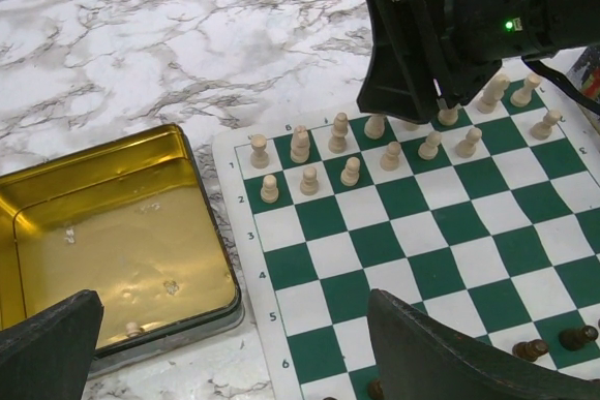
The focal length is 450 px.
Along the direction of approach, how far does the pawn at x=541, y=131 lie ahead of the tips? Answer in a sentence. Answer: Along where the gripper points, the separation between its tips and the pawn at x=541, y=131 is 10.0 in.
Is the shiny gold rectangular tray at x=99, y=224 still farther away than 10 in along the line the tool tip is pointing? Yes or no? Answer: no
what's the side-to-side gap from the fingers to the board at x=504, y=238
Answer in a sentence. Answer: The lateral offset of the board from the gripper fingertips is 8.4 in to the right.
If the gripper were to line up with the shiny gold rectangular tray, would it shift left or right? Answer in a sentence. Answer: Compared with the jaws, the shiny gold rectangular tray is off to the left.
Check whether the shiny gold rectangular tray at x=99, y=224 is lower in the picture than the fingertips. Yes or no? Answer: No.
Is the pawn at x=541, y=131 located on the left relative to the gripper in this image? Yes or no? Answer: no
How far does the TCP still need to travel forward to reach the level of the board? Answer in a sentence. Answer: The remaining forward travel before the fingers are even with the board is 6.2 in.
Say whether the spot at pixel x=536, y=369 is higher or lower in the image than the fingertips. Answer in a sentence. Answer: The spot at pixel x=536, y=369 is lower in the image.
